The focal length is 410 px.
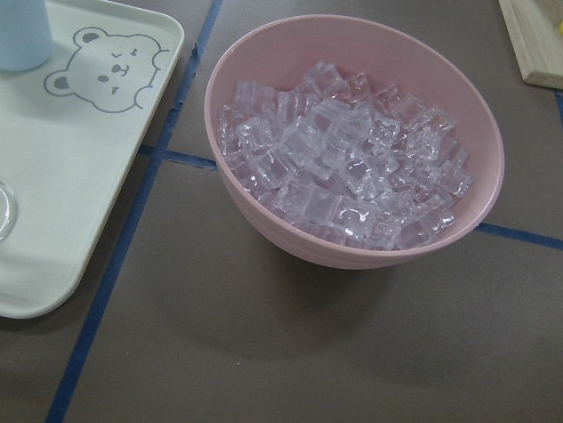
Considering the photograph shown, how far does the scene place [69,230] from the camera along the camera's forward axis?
0.999 ft

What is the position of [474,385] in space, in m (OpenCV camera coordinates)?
(0.139, 0.125, 0.297)

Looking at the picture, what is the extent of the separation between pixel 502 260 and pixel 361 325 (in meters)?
0.143

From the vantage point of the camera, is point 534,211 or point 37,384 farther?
point 534,211

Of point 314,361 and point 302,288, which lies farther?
point 302,288

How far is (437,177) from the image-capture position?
0.305 metres

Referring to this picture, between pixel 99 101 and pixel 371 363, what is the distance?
0.312m

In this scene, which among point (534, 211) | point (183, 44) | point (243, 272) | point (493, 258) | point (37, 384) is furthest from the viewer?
point (183, 44)

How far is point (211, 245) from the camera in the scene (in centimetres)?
31.7

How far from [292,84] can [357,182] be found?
10.7 centimetres

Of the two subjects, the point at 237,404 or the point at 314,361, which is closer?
the point at 237,404

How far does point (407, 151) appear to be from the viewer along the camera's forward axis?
31.6cm

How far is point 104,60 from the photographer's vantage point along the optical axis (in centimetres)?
38.9

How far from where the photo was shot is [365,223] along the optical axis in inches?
10.86

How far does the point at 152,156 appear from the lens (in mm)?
347

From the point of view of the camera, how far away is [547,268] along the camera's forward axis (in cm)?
35.5

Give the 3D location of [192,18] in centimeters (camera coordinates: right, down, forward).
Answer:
(-9.4, -20.3, 43.7)

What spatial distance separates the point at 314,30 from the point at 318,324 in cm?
22.6

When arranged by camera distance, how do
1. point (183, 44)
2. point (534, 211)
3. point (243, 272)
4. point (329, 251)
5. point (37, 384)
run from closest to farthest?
point (329, 251)
point (37, 384)
point (243, 272)
point (534, 211)
point (183, 44)

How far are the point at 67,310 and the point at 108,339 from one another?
0.036 meters

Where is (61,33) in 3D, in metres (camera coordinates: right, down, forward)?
(-0.210, -0.170, 0.396)

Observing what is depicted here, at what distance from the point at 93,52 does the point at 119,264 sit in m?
0.218

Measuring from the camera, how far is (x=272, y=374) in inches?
11.01
